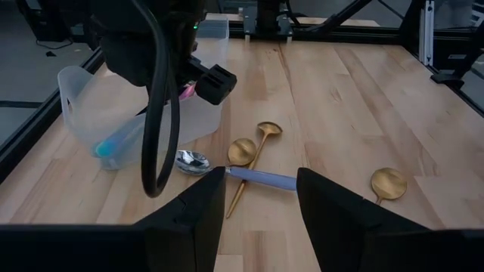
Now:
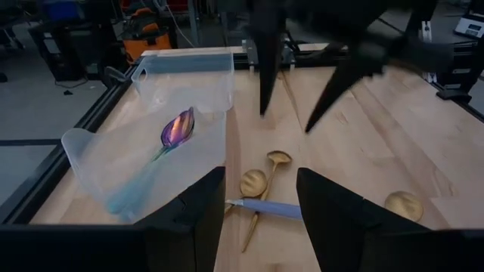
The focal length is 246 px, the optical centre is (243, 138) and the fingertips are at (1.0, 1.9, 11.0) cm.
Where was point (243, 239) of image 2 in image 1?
[229, 205]
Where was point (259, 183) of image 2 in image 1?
[248, 153]
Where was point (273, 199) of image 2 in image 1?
[260, 168]
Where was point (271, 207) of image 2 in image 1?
[259, 176]
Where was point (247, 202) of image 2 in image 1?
[235, 170]
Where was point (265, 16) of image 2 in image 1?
out of view
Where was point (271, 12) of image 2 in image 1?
out of view
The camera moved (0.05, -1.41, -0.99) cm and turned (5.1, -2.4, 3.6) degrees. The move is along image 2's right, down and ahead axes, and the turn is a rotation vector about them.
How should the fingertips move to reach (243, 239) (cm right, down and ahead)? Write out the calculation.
Same point in image 1: (229, 205)
Lens distortion: small
With the camera's turn undone = (229, 205) rotated by (-5.1, 2.4, -3.6) degrees = (244, 230)
Disparity in y = 230 - 239 = -9 px, too small to triangulate
Depth by eye ≈ 28.8 cm
Right of the camera = (x - centre x) · depth / focal length = (243 - 243) · 28.8 / 246 = 0.0 cm
Down from the camera = (y - centre y) · depth / focal length = (239 - 138) · 28.8 / 246 = 11.8 cm
From the fingertips = (right, down, depth) - fingertips = (0.0, 11.8, 28.8) - (1.0, 1.9, 11.0) = (-1.0, 9.9, 17.8) cm
Between the fingers? no
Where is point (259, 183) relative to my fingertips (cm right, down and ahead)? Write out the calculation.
Same point in image 1: (248, 153)
Lens distortion: small
With the camera's turn undone = (248, 153) rotated by (-5.1, 2.4, -3.6) degrees = (260, 175)
Disparity in y = 175 - 183 = -8 px, too small to triangulate
Depth by eye ≈ 33.4 cm
Right of the camera = (x - centre x) · depth / focal length = (259 - 243) · 33.4 / 246 = 2.2 cm
Down from the camera = (y - centre y) · depth / focal length = (183 - 138) · 33.4 / 246 = 6.1 cm
From the fingertips = (right, down, depth) - fingertips = (2.2, 6.1, 33.4) - (1.0, 1.9, 11.0) = (1.2, 4.2, 22.4) cm
Between the fingers? no
